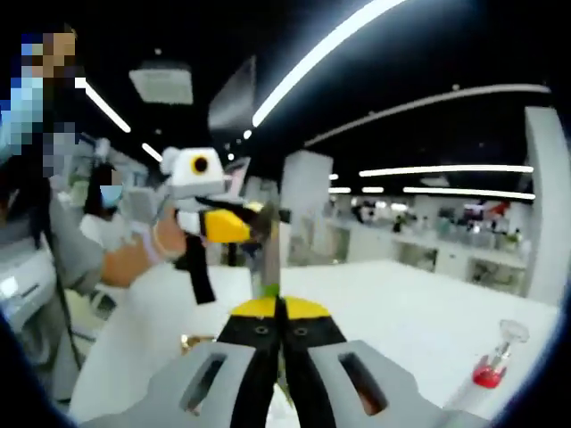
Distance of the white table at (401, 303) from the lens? 0.42 m
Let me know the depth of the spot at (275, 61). 1.91 m
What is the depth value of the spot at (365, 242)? 2.80 m
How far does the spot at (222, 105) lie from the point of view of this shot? 0.89 m
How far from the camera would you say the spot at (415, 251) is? 2.56 m
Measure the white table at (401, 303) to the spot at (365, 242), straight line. 2.57 m
